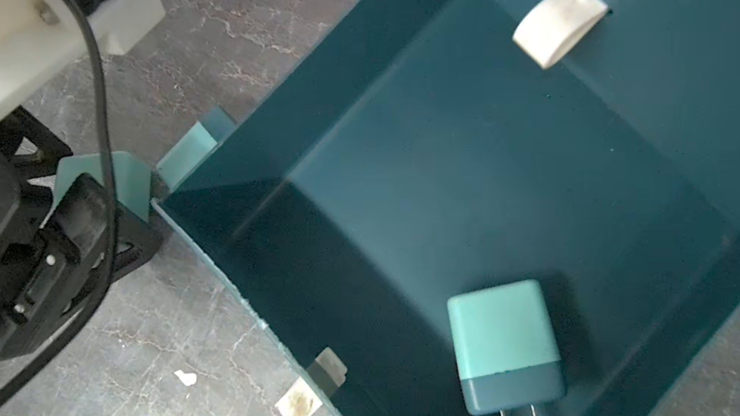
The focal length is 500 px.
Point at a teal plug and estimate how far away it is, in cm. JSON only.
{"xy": [503, 339], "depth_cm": 20.3}
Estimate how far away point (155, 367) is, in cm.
25.1
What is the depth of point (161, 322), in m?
0.256
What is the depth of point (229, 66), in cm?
29.0
